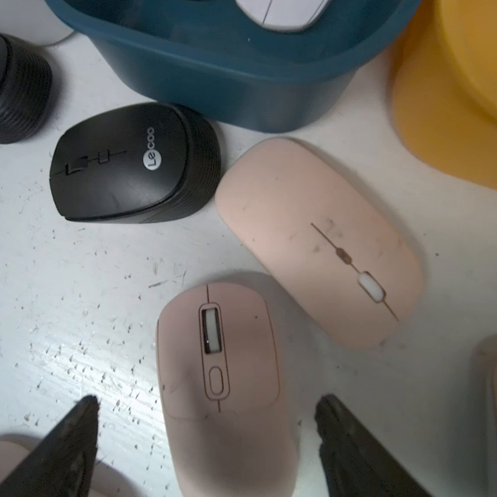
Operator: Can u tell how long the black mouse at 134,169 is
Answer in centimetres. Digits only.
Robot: 9.6
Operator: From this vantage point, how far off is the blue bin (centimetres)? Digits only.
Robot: 10.9
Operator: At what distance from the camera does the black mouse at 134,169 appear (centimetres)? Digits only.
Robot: 14.6
